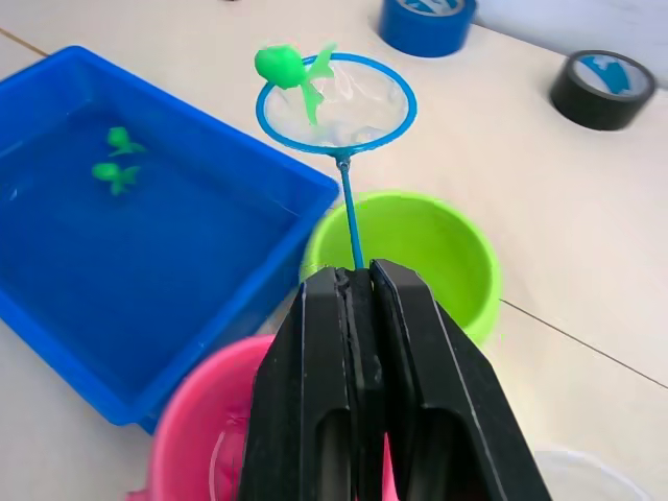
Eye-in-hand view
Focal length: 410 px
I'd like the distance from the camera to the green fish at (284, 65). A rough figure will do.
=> 176 millimetres or so.
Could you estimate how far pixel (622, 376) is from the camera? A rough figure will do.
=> 285 millimetres or so.
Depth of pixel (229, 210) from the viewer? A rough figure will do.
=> About 334 millimetres from the camera.
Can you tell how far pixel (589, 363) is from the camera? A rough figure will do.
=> 289 millimetres.
